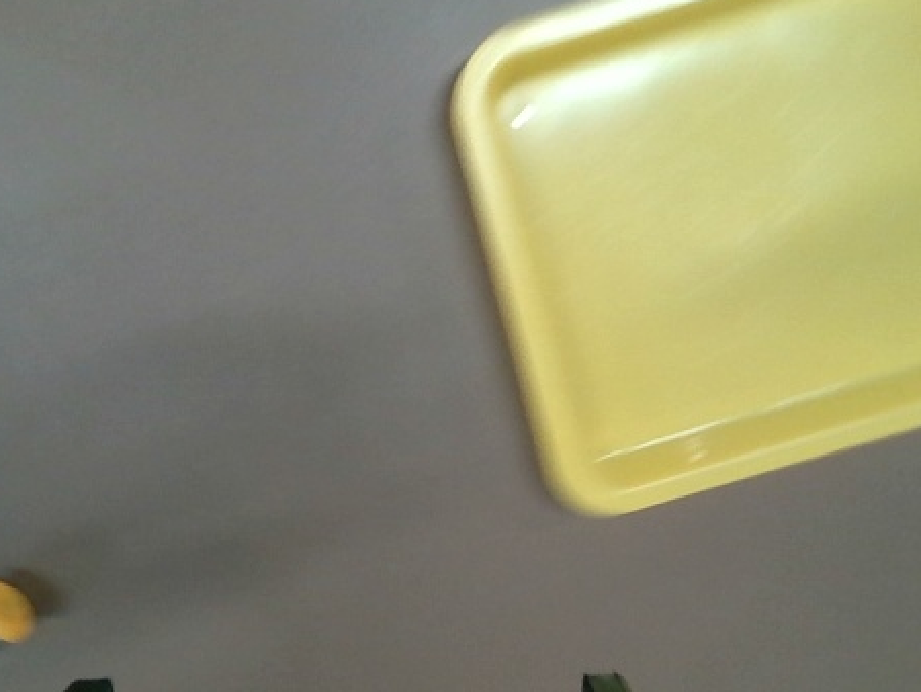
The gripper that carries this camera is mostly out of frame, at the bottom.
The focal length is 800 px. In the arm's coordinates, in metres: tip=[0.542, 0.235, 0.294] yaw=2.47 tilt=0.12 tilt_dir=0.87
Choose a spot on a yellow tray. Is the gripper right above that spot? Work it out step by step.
Yellow tray: at (758, 170)
Spot straight below the gripper: (379, 381)
Error right in the image: about 0.210 m
Error up in the image: about 0.113 m
Image right, in the arm's axes = (cos(yaw), sin(yaw)) = (cos(2.47), sin(2.47)) = (-0.783, 0.622)
Image up, in the arm's axes = (-sin(yaw), cos(yaw)) = (-0.622, -0.783)
Move = error right * image right + error up * image up = 0.210 * (-0.783, 0.622) + 0.113 * (-0.622, -0.783) = (-0.235, 0.042) m
Target = tip + move = (0.542, 0.235) + (-0.235, 0.042) = (0.307, 0.277) m
Length of the move = sqrt((-0.235)^2 + 0.042^2) = 0.239 m
Lined up (within 0.02 m)? 0.239 >= 0.02, so no
